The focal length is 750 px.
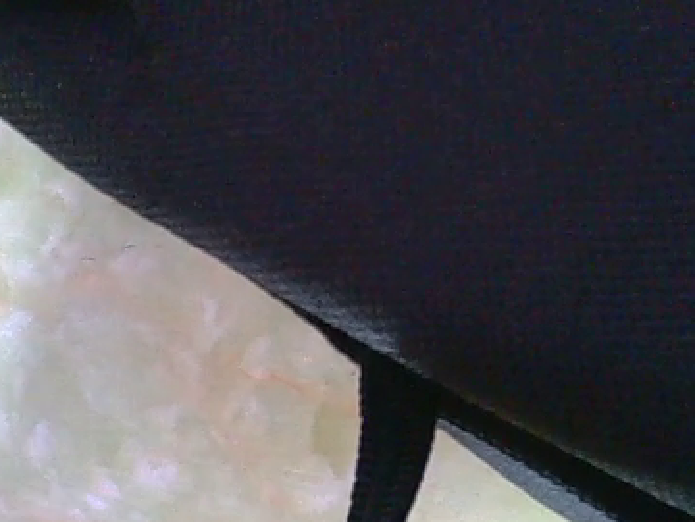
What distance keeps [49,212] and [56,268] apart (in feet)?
0.060

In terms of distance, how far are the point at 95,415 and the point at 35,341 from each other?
0.034m

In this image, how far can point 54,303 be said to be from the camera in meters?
0.242

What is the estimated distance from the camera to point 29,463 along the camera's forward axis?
0.813 feet

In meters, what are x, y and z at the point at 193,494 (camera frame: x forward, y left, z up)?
(0.218, 0.046, -0.069)

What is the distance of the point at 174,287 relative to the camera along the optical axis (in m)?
0.221

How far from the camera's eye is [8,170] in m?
0.251

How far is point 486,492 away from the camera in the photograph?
181mm

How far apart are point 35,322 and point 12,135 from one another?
0.206 feet

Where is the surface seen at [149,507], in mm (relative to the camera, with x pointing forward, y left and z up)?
(226, 61, -76)

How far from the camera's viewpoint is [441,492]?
18.5 centimetres

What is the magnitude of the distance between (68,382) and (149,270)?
50 millimetres

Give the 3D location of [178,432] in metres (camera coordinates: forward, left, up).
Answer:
(0.221, 0.051, -0.051)

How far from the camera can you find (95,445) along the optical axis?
0.235 m

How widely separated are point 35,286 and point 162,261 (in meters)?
0.054

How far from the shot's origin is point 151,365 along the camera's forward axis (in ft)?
0.738

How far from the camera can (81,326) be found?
237mm
